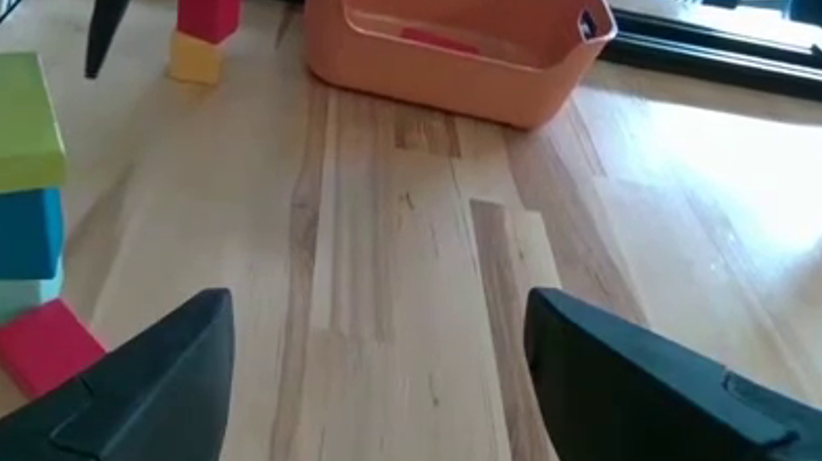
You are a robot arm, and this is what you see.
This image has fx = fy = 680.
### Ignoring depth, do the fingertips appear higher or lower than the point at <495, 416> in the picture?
Higher

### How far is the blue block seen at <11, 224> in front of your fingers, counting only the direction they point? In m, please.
Roughly 0.13 metres

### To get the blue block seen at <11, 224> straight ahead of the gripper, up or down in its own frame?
Down

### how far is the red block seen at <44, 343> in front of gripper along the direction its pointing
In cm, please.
Roughly 13 centimetres

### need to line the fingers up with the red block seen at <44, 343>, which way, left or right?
Left

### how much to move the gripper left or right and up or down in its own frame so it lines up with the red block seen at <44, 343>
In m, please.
0.12 metres left; 0.09 metres down

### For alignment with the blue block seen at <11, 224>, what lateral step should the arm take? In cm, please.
12 centimetres left

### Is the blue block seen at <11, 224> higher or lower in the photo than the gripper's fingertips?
Higher

